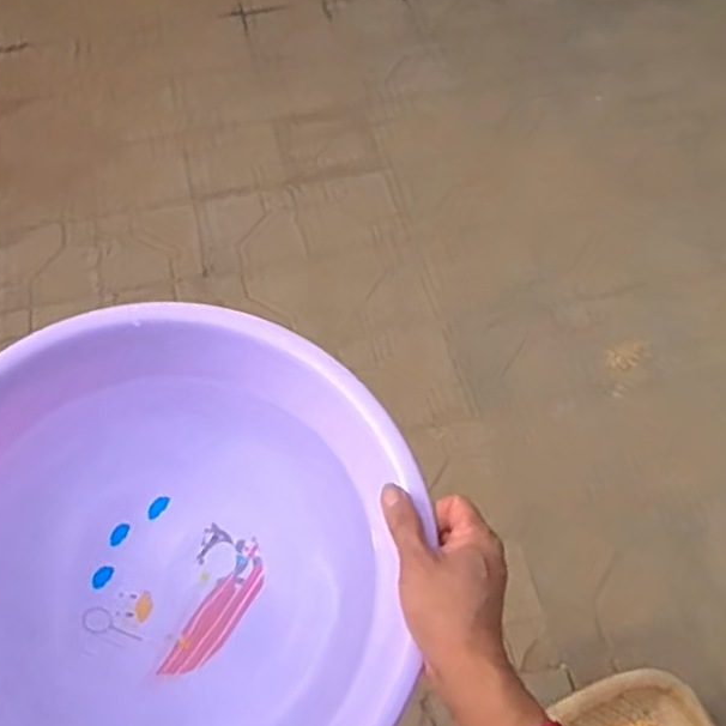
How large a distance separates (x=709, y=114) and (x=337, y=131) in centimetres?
96.0

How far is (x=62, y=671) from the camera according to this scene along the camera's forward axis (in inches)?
21.33

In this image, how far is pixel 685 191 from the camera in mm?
2057

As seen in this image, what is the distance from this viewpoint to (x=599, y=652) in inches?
57.51

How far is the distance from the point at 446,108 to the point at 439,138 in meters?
0.119

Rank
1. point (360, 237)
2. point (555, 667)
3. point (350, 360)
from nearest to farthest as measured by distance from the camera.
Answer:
1. point (555, 667)
2. point (350, 360)
3. point (360, 237)

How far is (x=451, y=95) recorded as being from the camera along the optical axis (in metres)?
2.295

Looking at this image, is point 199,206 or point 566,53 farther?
point 566,53

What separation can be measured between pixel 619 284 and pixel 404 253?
0.492 meters

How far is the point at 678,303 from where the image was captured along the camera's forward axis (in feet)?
6.106

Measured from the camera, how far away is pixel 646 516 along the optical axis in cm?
159.6

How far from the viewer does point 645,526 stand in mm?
1587

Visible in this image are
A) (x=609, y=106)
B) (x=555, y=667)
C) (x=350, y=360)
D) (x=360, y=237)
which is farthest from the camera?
(x=609, y=106)

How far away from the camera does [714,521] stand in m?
1.573

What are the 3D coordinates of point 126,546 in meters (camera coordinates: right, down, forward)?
(-0.176, 0.137, 0.590)

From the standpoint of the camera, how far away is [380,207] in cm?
203.9

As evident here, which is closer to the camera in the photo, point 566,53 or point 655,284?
point 655,284

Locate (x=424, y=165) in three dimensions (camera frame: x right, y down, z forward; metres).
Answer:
(0.156, -0.509, 2.126)

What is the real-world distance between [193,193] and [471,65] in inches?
36.24

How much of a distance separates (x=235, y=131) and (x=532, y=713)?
1.959m

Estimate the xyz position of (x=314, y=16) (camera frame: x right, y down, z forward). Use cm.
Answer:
(-14.8, -104.3, 244.4)

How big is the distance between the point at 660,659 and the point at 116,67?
2019mm

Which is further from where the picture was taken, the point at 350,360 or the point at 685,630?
the point at 350,360
